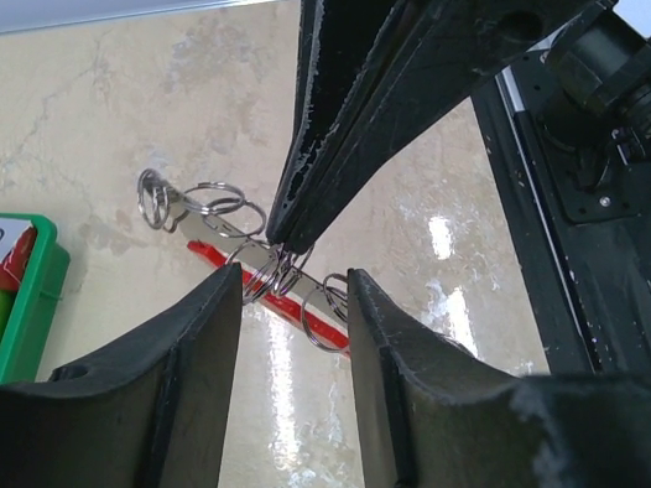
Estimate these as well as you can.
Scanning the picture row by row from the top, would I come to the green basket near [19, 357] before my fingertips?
No.
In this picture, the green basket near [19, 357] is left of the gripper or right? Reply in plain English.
The green basket lies to the gripper's left.
